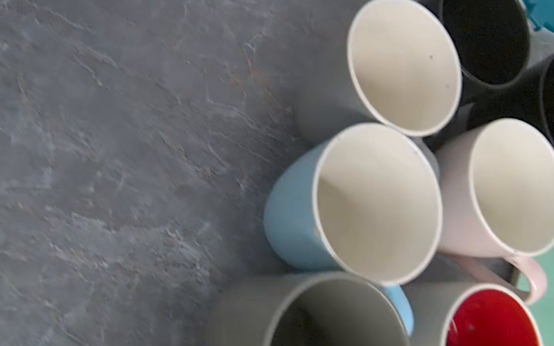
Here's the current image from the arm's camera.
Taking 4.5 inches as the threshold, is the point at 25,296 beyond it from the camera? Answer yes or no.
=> yes
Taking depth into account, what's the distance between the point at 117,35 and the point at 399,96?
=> about 7.9 inches
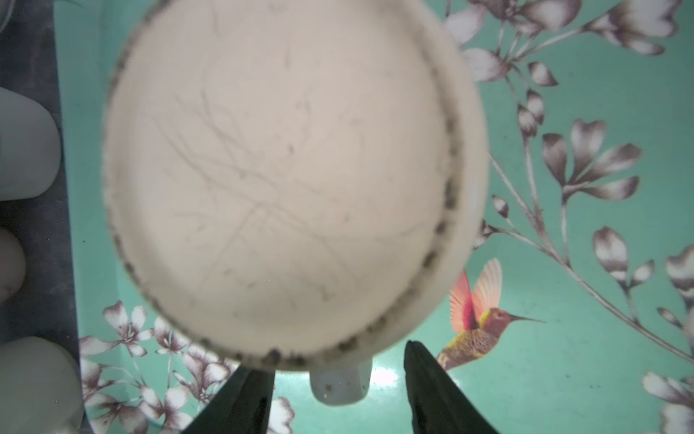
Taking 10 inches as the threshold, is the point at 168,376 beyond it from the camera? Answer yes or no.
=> no
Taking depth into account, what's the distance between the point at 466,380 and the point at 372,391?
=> about 2.0 inches
